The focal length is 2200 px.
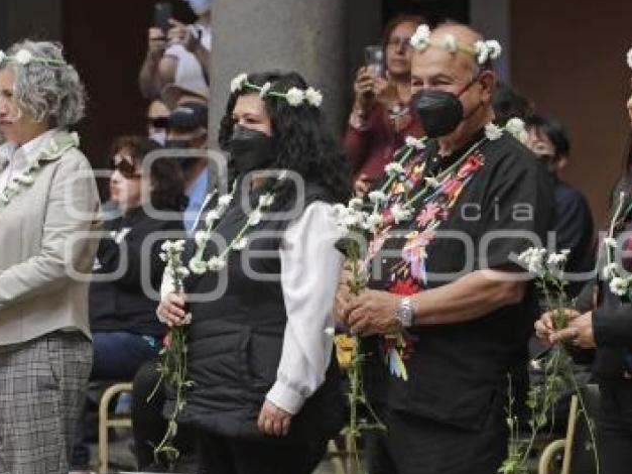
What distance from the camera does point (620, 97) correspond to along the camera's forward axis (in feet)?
42.4

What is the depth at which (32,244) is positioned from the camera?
24.8 ft

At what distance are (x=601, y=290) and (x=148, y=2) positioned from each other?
9.67 m

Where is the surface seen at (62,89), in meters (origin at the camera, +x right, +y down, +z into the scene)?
(-0.89, -0.52, 7.72)

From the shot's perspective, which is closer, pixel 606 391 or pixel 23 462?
pixel 606 391

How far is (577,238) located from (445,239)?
10.9 feet

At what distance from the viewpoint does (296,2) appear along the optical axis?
32.6 ft

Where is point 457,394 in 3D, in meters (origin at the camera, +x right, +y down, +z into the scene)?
(0.39, 0.44, 6.12)

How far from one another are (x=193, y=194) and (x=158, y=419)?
1678mm

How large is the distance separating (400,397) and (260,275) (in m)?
0.87

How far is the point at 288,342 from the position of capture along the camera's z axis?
6.79 metres

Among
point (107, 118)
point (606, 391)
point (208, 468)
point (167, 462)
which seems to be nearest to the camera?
point (606, 391)

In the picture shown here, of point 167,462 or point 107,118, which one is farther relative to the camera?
point 107,118

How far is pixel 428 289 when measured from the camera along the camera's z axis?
6.19 meters

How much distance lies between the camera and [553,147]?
9725 mm

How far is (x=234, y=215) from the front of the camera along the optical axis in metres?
7.06

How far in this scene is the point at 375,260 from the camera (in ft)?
21.0

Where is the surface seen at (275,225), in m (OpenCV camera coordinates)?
(-0.13, -0.04, 6.92)

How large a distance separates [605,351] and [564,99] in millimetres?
7390

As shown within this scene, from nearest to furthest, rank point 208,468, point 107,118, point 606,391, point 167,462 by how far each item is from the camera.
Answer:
point 606,391, point 208,468, point 167,462, point 107,118

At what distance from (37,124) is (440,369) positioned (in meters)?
2.14

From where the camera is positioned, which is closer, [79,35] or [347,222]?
[347,222]

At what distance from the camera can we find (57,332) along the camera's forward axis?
7539mm
